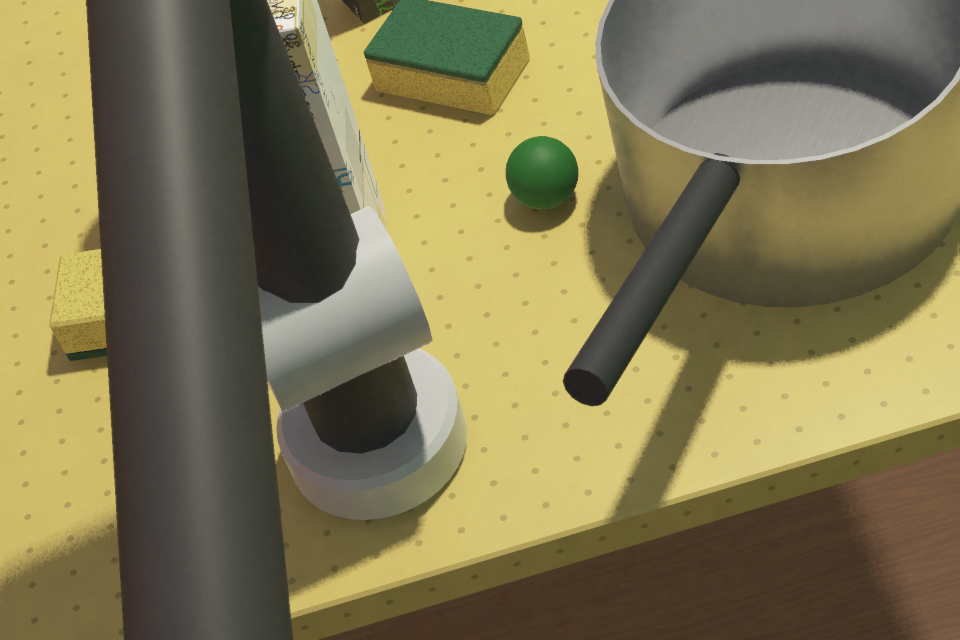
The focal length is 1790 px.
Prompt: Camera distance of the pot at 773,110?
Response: 1067 millimetres.

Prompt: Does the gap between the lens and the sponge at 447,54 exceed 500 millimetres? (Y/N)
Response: Y

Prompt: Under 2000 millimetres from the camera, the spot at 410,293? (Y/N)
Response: Y

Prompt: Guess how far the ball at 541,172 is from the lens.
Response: It's roughly 1023 millimetres from the lens.

